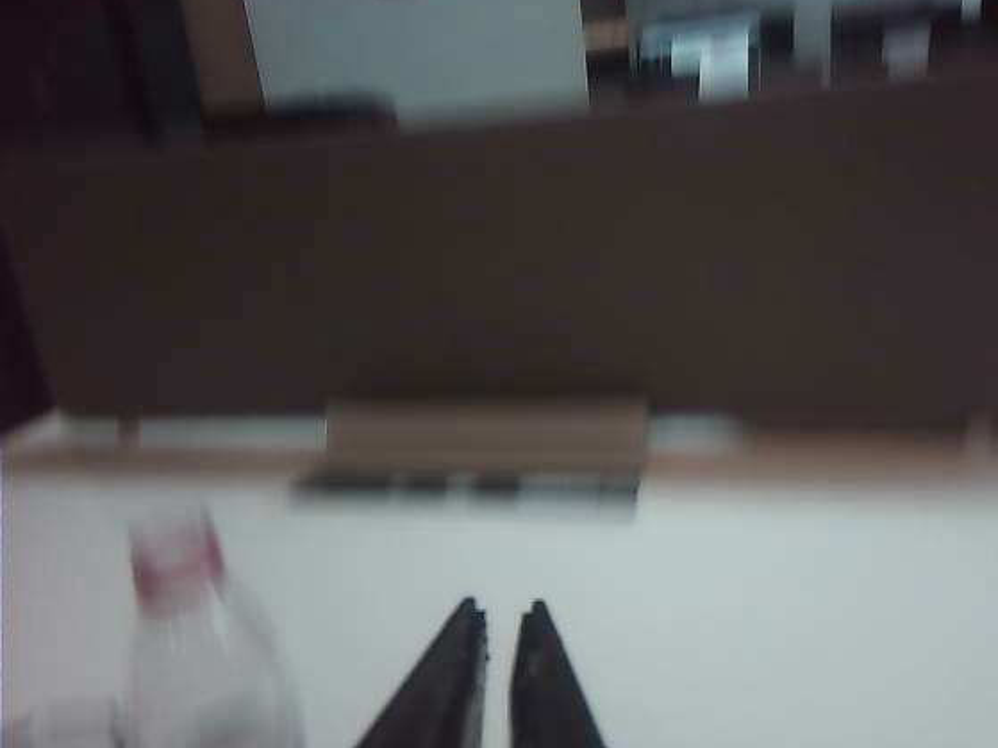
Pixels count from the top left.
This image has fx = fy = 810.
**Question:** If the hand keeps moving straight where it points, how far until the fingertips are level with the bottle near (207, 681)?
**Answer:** About 0.124 m.

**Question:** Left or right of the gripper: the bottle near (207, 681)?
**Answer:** Left.

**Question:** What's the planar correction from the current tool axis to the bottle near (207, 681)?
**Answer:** Left 0.133 m, then down 0.194 m.

